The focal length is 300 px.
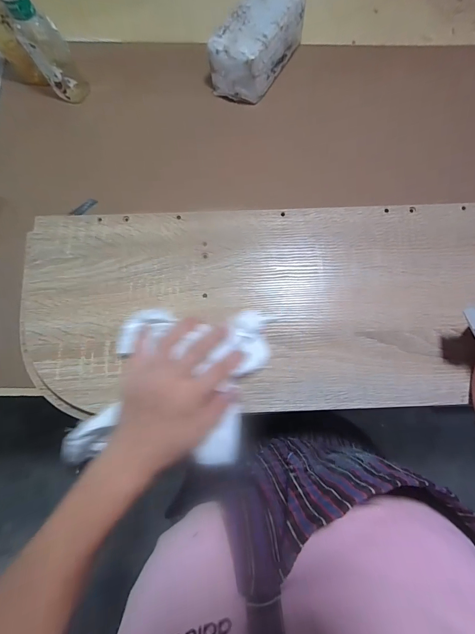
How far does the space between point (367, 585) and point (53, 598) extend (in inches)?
8.62

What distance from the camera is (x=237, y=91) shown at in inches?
24.12

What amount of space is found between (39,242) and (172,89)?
0.503 m

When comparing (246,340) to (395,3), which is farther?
(395,3)

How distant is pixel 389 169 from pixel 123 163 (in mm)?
568

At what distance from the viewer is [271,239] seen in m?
0.362

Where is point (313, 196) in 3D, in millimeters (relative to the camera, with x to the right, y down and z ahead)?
(190, -298, 727)

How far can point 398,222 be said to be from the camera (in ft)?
1.163

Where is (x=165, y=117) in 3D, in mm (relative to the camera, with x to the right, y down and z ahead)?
(-156, -448, 679)

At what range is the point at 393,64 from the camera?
56.9cm

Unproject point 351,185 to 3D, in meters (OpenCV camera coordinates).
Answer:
(0.264, -0.305, 0.673)

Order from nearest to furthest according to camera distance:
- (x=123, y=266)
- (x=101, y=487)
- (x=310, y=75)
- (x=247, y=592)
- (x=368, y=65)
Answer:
(x=247, y=592), (x=101, y=487), (x=123, y=266), (x=368, y=65), (x=310, y=75)

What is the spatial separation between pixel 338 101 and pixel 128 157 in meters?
0.480

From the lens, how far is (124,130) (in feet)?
2.161

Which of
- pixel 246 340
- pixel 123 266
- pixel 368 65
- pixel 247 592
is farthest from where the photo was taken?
pixel 368 65

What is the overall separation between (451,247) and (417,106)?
385mm

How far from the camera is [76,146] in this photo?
64.1 centimetres

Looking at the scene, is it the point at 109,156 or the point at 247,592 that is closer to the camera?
the point at 247,592

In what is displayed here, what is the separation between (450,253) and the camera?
34.4cm

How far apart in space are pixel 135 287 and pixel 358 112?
2.016ft

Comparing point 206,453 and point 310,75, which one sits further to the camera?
point 310,75

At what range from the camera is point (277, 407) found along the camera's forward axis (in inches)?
12.82

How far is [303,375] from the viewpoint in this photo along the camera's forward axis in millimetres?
331
